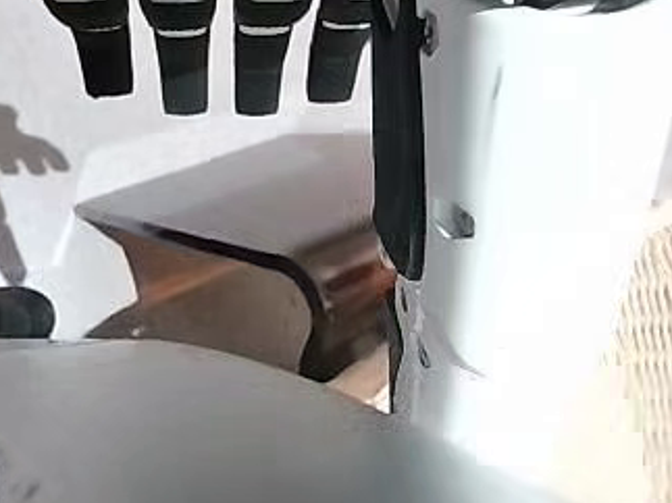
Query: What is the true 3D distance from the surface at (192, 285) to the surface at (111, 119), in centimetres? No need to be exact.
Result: About 18 centimetres
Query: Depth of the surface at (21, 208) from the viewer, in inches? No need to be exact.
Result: About 22 inches
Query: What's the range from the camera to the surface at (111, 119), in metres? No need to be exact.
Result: About 0.60 metres
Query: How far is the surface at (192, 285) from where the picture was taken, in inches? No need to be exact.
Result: About 26 inches
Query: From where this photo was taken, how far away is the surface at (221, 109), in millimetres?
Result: About 669 millimetres
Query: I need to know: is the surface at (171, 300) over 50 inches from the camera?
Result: No
